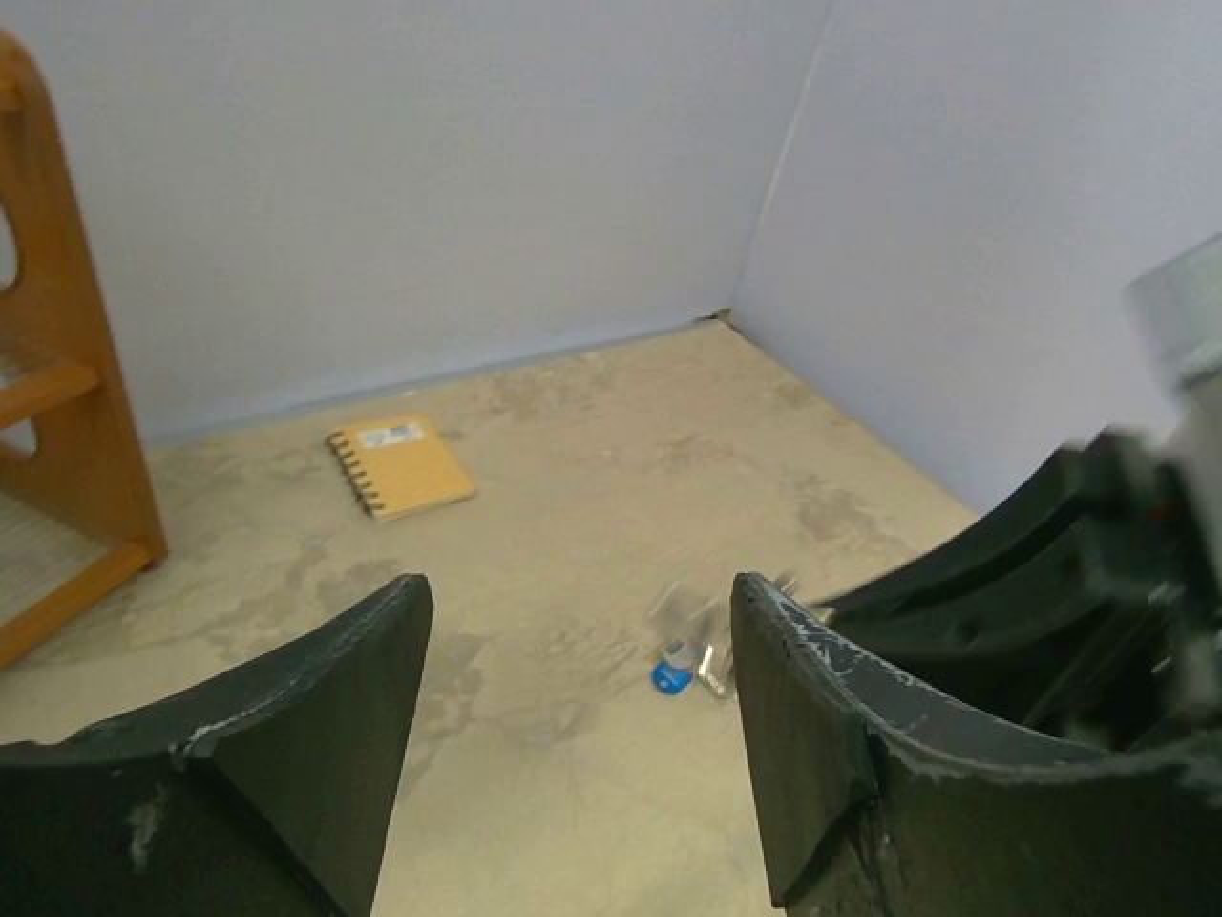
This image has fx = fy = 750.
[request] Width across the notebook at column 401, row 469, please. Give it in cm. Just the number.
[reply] 8.2
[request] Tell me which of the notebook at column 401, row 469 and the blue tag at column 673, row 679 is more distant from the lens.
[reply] notebook
